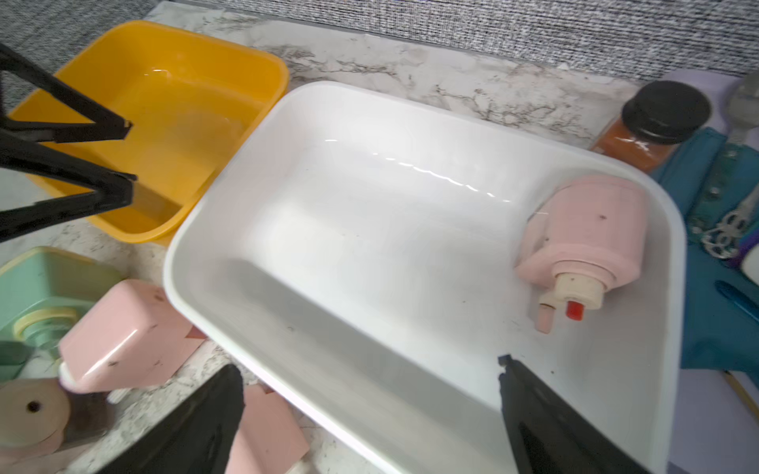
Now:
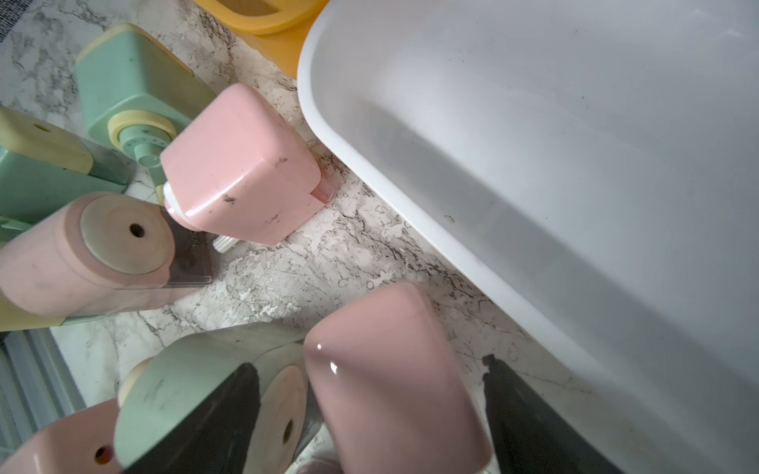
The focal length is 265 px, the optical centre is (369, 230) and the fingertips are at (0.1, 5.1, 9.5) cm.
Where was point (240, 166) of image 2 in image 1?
[120, 338]
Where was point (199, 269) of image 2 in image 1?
[94, 424]
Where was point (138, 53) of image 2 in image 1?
[47, 268]
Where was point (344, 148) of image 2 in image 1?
[193, 313]
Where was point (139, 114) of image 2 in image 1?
[43, 312]
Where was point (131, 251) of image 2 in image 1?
[25, 426]
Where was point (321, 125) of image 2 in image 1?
[179, 301]
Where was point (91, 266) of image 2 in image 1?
out of view
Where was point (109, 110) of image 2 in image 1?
[16, 316]
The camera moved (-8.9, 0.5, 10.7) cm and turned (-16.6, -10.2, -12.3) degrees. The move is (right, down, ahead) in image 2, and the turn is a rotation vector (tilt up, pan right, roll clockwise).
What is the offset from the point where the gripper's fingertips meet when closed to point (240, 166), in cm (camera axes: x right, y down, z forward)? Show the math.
In image 1: (120, 338)
Lens distortion: small, but non-square pixels can throw off triangulation
Depth by eye ≈ 13.0 cm
Right of the camera ≈ -6.3 cm
Down from the camera ≈ -2.9 cm
Offset = (right, down, depth) - fingertips = (-6.3, -2.9, 13.0) - (0.1, 5.1, 9.5) = (-6.4, -8.0, 3.5) cm
Is that point where the fingertips would close? no
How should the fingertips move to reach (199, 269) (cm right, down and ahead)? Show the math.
In image 1: (94, 424)
Lens distortion: small
Without the rotation = (94, 424) rotated by (16.6, 10.2, 12.3) degrees = (181, 266)
Shift in x = 181 - 199 = -18 px
Pixels from centre = 181 - 369 = -188 px
Depth = (focal length × move right - pixels from centre × move ahead) / shift = (265 × (-8.9) - (-188) × 10.7) / (-18) = (-2358.5 - (-2011.6)) / (-18) = -346.9 / (-18) = 19.3 cm
Right of the camera ≈ -12.3 cm
Down from the camera ≈ 2.7 cm
Offset = (right, down, depth) - fingertips = (-12.3, 2.7, 19.3) - (0.1, 5.1, 9.5) = (-12.4, -2.4, 9.8) cm
Is that point where the fingertips would close? no
